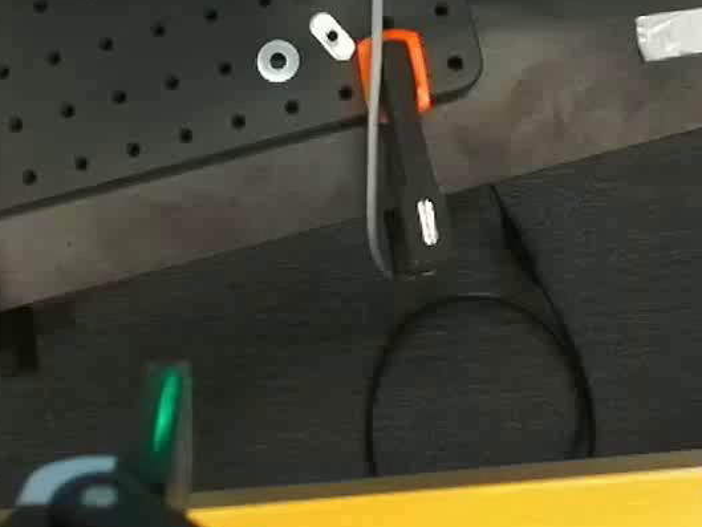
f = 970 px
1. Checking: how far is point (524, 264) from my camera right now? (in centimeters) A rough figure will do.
136 centimeters
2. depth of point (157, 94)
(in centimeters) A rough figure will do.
45 centimeters
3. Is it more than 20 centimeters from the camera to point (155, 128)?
yes
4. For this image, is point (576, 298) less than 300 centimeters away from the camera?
yes
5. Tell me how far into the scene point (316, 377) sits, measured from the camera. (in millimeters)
1365 millimeters
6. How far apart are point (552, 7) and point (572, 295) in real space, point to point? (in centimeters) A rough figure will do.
96 centimeters
